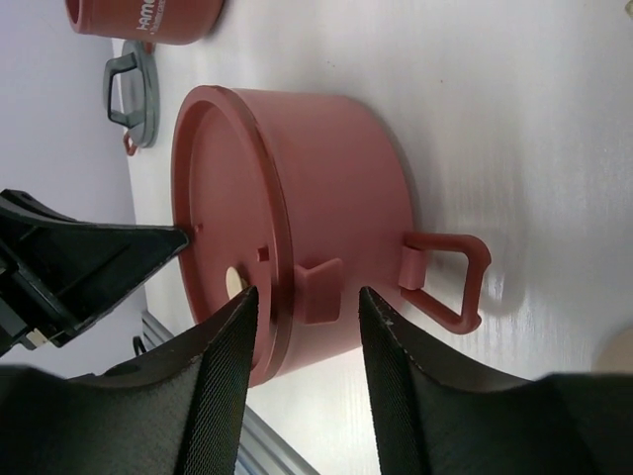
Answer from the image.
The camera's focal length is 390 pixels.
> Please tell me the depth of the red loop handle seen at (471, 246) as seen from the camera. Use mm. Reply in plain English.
The distance between the camera and the red loop handle seen at (471, 246) comes out to 144 millimeters.
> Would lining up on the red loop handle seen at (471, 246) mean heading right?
yes
